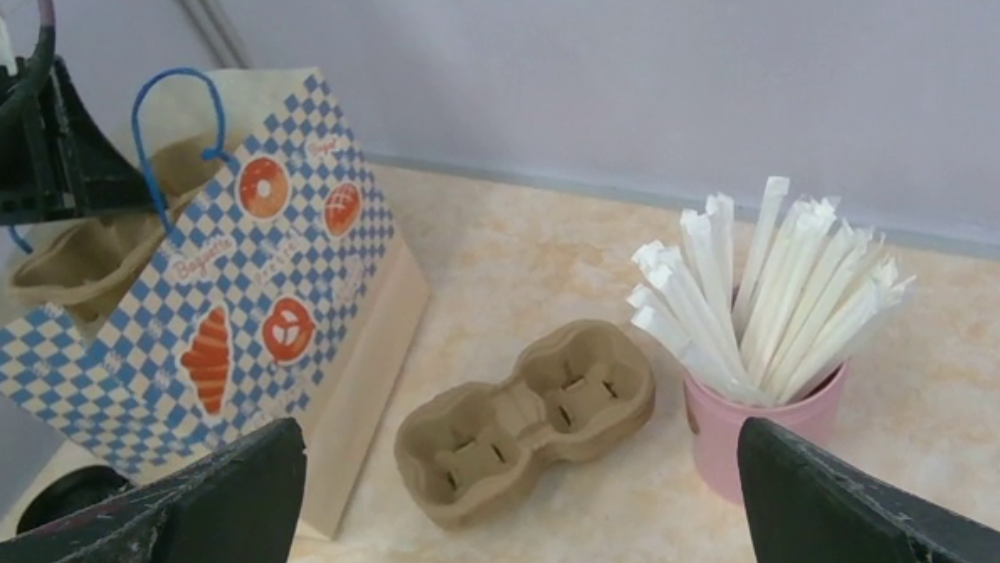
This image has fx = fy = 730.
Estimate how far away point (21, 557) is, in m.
0.077
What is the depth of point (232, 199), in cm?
50.7
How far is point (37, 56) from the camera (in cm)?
42.9
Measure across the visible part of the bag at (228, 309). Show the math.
Actual size ~ 32.5 cm
Opposite edges: (121, 471), (348, 130)
Apparent size = sqrt((348 - 121)**2 + (471 - 130)**2) = 410 px
